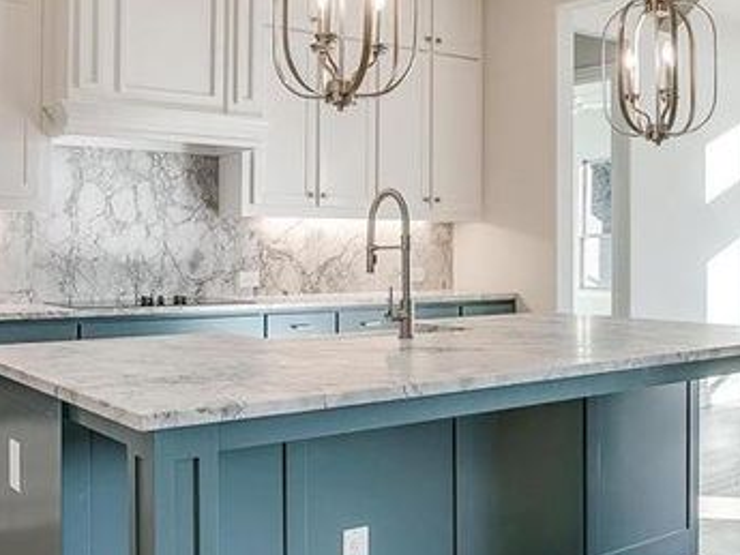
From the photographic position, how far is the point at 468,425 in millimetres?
2843

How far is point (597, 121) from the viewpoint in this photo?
755cm

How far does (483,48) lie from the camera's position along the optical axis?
6070mm

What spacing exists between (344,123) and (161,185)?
105 centimetres

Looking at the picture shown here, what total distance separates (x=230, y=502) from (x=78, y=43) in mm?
2656

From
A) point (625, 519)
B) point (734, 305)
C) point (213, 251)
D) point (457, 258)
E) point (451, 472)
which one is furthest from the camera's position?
point (734, 305)

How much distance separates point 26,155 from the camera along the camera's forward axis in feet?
14.6

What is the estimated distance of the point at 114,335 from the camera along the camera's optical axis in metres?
4.30

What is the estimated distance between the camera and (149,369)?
223cm

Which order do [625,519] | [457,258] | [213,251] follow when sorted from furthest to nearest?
[457,258] → [213,251] → [625,519]

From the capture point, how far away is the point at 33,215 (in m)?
4.71

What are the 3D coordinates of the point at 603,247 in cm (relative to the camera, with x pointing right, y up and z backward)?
(180, 23, -762)

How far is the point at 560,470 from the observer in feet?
10.2

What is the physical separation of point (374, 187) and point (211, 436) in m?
3.90

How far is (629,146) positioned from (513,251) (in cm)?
161

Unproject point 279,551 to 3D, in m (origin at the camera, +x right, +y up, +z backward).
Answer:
(-0.22, -0.67, -2.46)

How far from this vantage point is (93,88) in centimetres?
437

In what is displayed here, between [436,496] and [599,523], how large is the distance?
74 cm

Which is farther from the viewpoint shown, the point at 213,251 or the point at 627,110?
the point at 213,251

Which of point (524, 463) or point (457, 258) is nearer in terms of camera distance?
point (524, 463)

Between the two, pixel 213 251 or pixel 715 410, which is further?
pixel 715 410

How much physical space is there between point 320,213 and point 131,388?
351 centimetres

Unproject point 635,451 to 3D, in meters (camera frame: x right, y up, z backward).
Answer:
(0.90, -0.59, -3.36)
